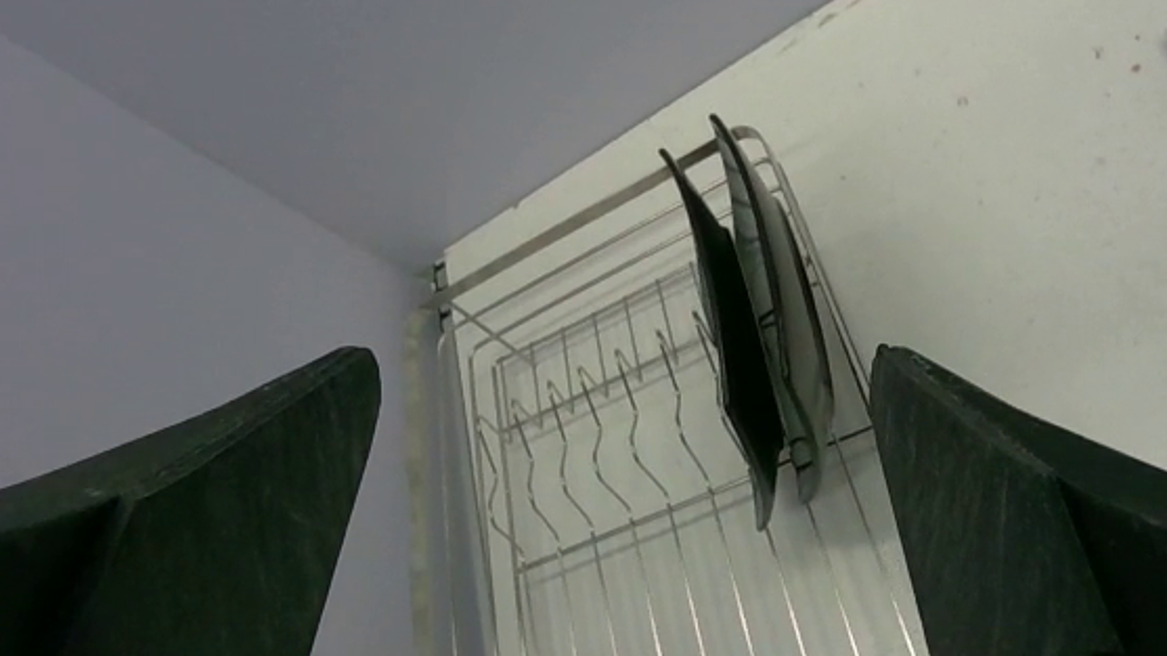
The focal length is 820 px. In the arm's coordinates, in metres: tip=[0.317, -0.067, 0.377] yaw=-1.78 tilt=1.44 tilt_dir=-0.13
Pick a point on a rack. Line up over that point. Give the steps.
Rack: at (658, 629)
Going straight down, the gripper lands at: (993, 614)
Gap right in the image ≈ -0.204 m
Gap up in the image ≈ 0.005 m
Image right, in the arm's axes = (cos(yaw), sin(yaw)) = (cos(-1.78), sin(-1.78)) = (-0.208, -0.978)
Image up, in the arm's axes = (-sin(yaw), cos(yaw)) = (0.978, -0.208)
Move = gap right × image right + gap up × image up = -0.204 × (-0.208, -0.978) + 0.005 × (0.978, -0.208) = (0.047, 0.198) m
New position = tip + move = (0.317, -0.067) + (0.047, 0.198) = (0.364, 0.131) m
Length of the move = √(0.047² + 0.198²) = 0.204 m
Lined up already (within 0.02 m)? 0.204 ≥ 0.02, so no
